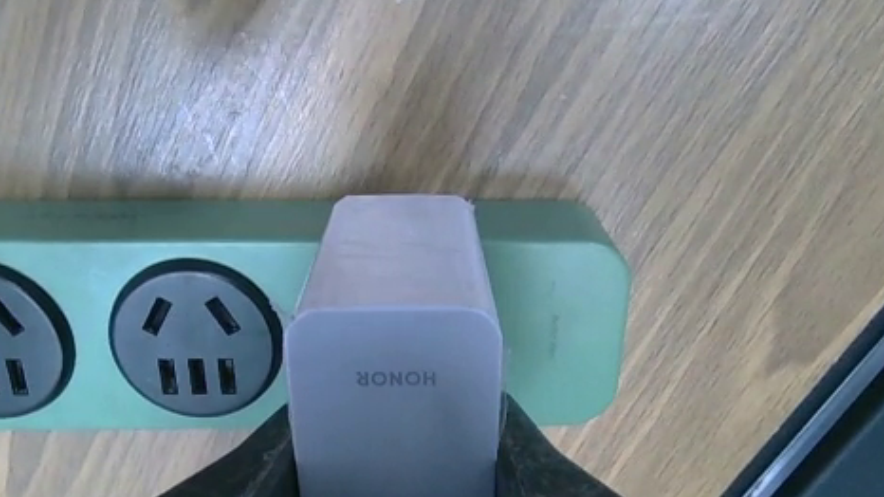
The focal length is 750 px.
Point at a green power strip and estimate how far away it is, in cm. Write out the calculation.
Position in the image: (558, 274)
Edges: (77, 204), (78, 428)
Size in the image = √((78 − 77)² + (428 − 204)²) = 224 px
Real size ≈ 5.0 cm
Distance = focal length × real size / size in the image = 750 × 5.0 / 224 = 16.7 cm
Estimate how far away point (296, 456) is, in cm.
10.7
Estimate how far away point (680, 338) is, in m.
0.195
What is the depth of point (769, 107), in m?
0.172
